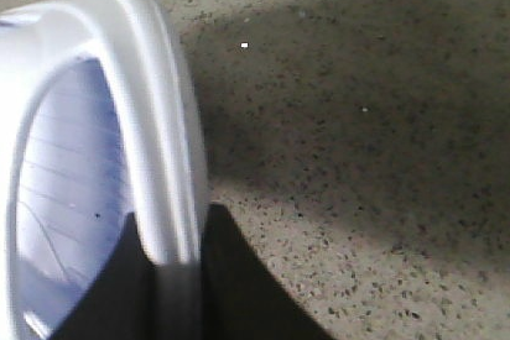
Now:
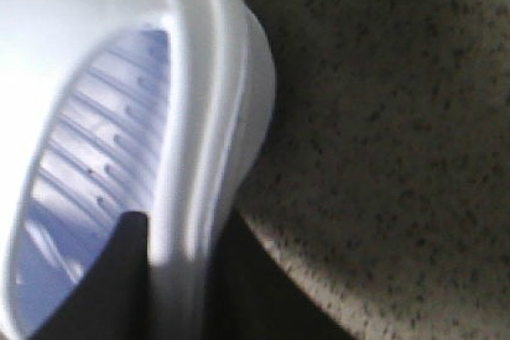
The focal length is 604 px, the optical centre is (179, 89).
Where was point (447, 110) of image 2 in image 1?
[258, 134]
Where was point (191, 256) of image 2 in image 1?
moved
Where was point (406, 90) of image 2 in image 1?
[241, 130]
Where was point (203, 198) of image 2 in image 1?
moved
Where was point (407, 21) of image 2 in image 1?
[238, 97]
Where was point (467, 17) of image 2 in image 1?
[260, 89]
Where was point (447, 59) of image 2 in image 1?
[255, 111]
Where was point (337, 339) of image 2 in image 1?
on the gripper
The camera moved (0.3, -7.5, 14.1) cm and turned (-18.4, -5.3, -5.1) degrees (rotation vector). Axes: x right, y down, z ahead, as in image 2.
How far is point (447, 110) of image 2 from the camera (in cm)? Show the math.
Same point in image 1: (258, 134)
Lens distortion: small
Corrected for the turn = (258, 134) rotated by (18.4, 5.3, 5.1) degrees = (323, -54)
Disparity in y = -54 - 110 = -164 px
Pixels from centre = -54 - 89 = -143 px
Depth = (focal length × move down - pixels from centre × move ahead) / disparity = (604 × (-7.5) - (-143) × 14.1) / (-164) = (-4530 - (-2016.3)) / (-164) = -2513.7 / (-164) = 15.3 cm
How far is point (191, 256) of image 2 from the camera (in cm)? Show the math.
Same point in image 1: it moved, so can't triangulate
Estimated depth ≈ 9.2 cm
